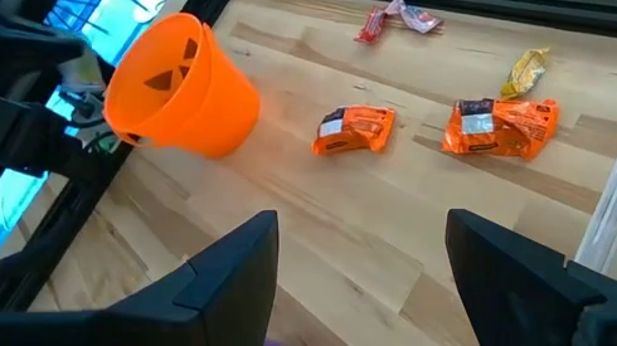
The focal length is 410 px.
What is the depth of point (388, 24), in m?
0.447
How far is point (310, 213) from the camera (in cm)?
40.1
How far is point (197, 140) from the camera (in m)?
0.443
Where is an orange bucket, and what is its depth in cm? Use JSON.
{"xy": [181, 98], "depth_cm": 39.6}
